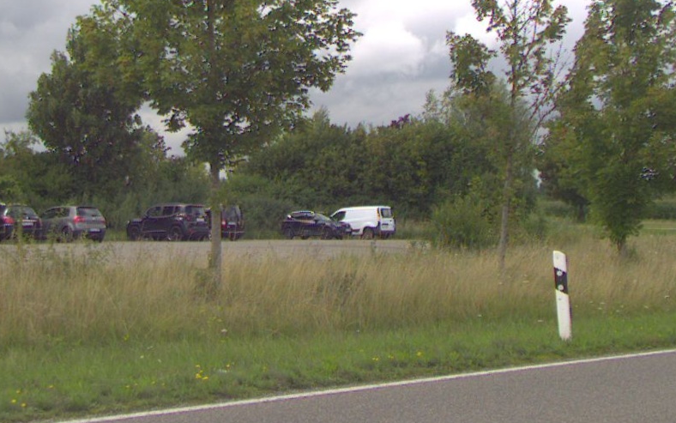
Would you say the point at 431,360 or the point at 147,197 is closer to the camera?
the point at 431,360

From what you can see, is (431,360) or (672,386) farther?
(431,360)

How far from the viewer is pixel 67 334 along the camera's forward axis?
8948 millimetres

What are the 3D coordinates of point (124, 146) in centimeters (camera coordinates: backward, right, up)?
(-4669, -1208, 357)

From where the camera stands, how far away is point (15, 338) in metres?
8.49

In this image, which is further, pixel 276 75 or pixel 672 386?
pixel 276 75

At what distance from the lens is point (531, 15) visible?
61.3 feet

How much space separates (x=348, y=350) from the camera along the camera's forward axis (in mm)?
8172

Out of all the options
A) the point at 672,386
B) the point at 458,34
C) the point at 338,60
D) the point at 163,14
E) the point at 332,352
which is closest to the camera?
the point at 672,386

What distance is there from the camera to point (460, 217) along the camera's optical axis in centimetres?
2560

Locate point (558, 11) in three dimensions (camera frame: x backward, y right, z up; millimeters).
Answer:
(-18272, 4355, 3922)

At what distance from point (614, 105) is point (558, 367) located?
15548mm

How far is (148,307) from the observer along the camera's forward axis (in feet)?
33.0

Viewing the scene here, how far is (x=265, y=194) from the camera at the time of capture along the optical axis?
51.3 metres

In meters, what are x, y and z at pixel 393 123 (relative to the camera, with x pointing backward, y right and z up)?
(-59.72, 3.58, 5.76)

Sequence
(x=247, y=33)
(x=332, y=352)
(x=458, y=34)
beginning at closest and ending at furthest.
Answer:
1. (x=332, y=352)
2. (x=247, y=33)
3. (x=458, y=34)

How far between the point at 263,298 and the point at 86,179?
34324 millimetres

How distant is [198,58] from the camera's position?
11.6 m

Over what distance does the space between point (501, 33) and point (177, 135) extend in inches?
337

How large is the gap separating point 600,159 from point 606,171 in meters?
0.61

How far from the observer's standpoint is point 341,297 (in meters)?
12.4

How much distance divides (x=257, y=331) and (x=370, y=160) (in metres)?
47.8

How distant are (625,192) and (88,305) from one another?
54.8ft
